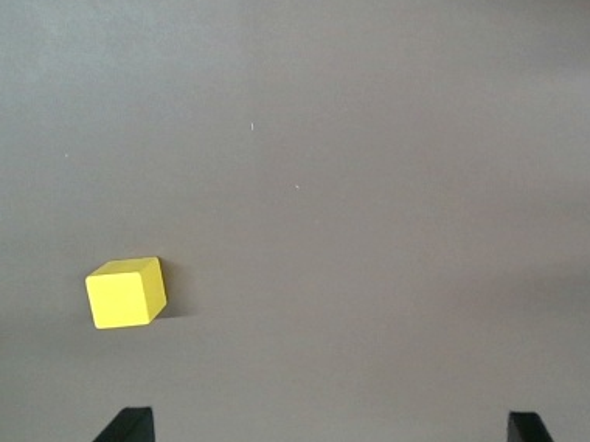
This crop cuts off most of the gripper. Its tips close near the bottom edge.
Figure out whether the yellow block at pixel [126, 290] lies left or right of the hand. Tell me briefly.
That's left.
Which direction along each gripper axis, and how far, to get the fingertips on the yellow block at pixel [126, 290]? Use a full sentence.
It's 0.202 meters to the left, 0.052 meters down and 0.352 meters forward.
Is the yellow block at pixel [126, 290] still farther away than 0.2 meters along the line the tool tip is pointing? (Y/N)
Y.
